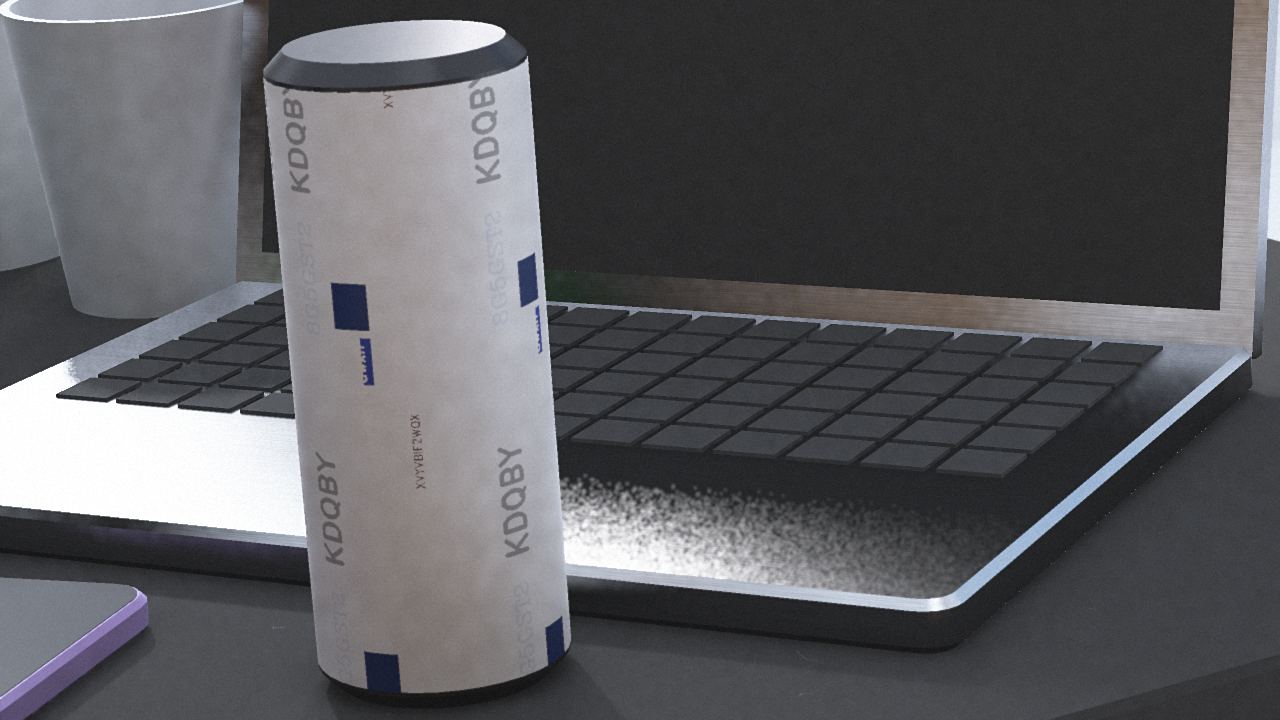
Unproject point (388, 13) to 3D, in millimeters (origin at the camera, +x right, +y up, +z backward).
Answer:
(-71, 98, -1030)

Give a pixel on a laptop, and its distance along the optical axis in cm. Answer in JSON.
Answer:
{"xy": [764, 307], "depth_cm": 98.2}

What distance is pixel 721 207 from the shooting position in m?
0.986

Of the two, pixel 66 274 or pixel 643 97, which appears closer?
pixel 643 97

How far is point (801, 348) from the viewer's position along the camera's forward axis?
0.944 m

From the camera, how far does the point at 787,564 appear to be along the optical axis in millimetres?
781

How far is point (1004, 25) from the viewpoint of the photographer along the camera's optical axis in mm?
946

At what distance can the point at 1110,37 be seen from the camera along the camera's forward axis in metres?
0.933

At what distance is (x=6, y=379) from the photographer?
1.015 metres

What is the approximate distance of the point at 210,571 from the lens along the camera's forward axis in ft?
2.738

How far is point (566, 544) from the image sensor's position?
804 millimetres

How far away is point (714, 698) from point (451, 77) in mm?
137

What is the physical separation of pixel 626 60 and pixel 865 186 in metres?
0.079

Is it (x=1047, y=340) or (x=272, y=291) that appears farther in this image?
(x=272, y=291)

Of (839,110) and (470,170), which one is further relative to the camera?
(839,110)

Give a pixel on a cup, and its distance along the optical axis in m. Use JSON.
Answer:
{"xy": [135, 144], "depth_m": 1.050}

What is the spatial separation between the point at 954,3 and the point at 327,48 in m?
0.269

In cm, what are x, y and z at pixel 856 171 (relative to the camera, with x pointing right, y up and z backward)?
(5.7, 5.0, -96.7)

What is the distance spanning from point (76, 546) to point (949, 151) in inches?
10.08
